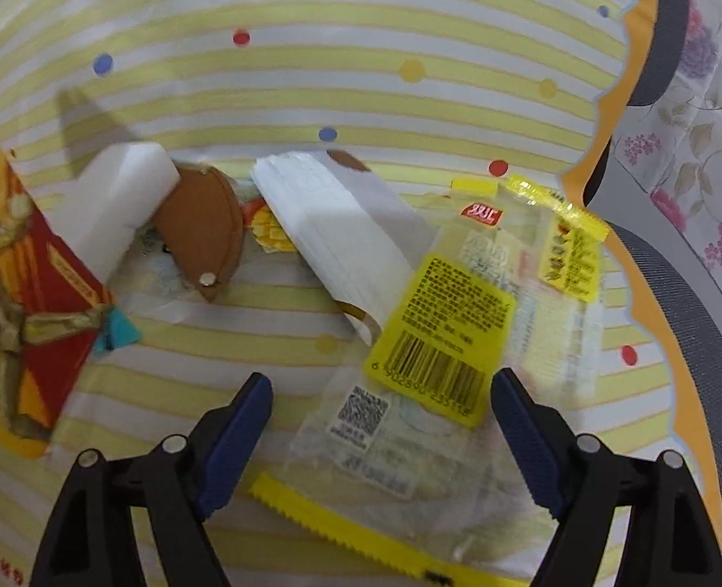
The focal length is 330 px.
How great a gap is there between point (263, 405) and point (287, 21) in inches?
7.19

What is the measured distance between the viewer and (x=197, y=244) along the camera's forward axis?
0.463 feet

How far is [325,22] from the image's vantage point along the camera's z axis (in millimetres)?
132

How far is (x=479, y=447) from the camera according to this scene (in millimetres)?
108

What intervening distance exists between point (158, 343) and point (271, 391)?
58 mm

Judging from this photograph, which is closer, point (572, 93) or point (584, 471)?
point (584, 471)

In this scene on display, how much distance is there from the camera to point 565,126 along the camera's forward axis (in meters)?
0.18

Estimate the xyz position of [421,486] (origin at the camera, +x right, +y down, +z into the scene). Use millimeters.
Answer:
(20, 67, 100)

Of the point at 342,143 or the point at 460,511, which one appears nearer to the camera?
the point at 460,511

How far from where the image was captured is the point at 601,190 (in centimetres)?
42.2

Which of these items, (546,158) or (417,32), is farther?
(546,158)

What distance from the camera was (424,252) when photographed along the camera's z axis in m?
0.15

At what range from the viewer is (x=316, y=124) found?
0.18 metres

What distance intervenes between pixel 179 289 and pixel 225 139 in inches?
4.24

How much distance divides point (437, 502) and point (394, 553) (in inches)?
0.96

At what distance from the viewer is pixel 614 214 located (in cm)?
40.6

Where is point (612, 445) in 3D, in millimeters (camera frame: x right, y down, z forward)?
(109, 67, 103)

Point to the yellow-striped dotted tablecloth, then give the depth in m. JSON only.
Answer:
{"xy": [327, 36], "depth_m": 0.138}
